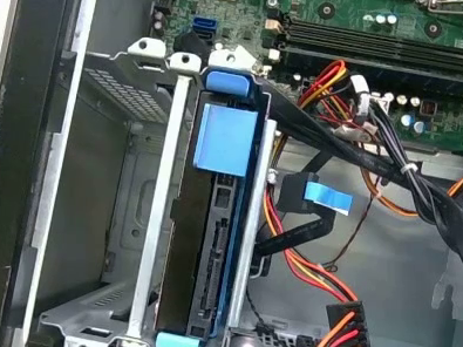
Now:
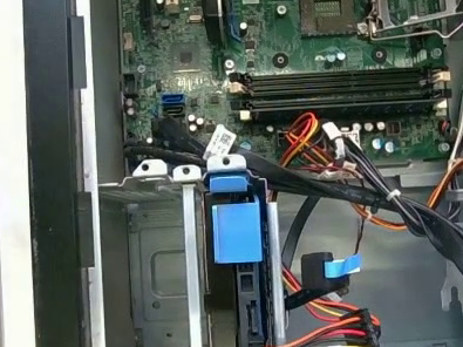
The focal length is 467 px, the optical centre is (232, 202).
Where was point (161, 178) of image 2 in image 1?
[158, 66]
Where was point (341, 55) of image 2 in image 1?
[392, 19]
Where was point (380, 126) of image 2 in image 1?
[414, 101]
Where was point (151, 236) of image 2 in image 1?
[148, 161]
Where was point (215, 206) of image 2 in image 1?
[207, 105]
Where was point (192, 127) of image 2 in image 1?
hidden
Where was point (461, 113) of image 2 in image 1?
out of view
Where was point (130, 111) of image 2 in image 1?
[157, 25]
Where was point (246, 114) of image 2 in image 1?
[276, 53]
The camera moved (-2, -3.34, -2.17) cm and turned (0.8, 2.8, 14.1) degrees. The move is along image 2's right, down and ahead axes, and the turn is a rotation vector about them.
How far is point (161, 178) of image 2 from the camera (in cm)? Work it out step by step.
Match in image 1: (158, 66)
Lens distortion: small
Without the rotation = (158, 66) rotated by (-0.8, -2.8, -14.1) degrees = (104, 97)
Parallax in y = 97 − 178 = -81 px
Pixels from centre = 97 − 202 = -105 px
Depth = (focal length × move down − pixels from centre × move ahead) / parallax = (467 × (-3.34) − (-105) × (-2.17)) / (-81) = (-1559.78 − 227.85) / (-81) = -1787.63 / (-81) = 22.1 cm
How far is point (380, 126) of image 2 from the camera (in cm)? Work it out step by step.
Match in image 1: (414, 101)
Lens distortion: small
Without the rotation = (414, 101) rotated by (-0.8, -2.8, -14.1) degrees = (359, 72)
Parallax in y = 72 − 126 = -54 px
Pixels from centre = 72 − 202 = -130 px
Depth = (focal length × move down − pixels from centre × move ahead) / parallax = (467 × (-3.34) − (-130) × (-2.17)) / (-54) = (-1559.78 − 282.1) / (-54) = -1841.88 / (-54) = 34.1 cm
